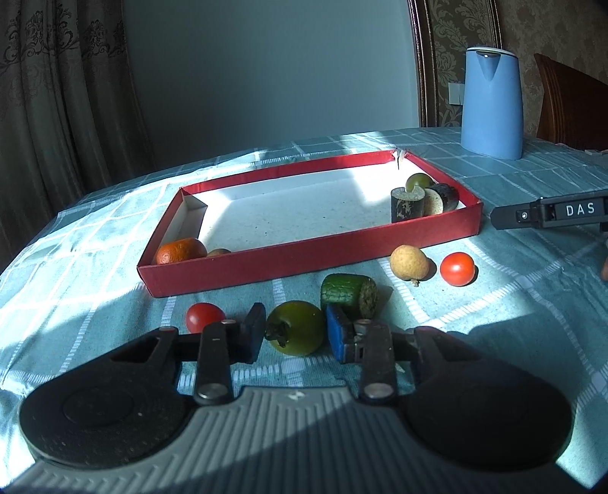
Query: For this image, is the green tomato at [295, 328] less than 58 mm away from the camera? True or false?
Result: false
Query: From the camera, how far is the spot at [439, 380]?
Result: approx. 60 mm
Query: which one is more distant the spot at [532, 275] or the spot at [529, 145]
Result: the spot at [529, 145]
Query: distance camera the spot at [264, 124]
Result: approx. 1128 mm
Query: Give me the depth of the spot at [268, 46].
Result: approx. 949 mm
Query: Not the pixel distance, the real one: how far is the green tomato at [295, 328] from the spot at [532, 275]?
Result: approx. 198 mm
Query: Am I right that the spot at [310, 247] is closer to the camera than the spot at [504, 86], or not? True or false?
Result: true
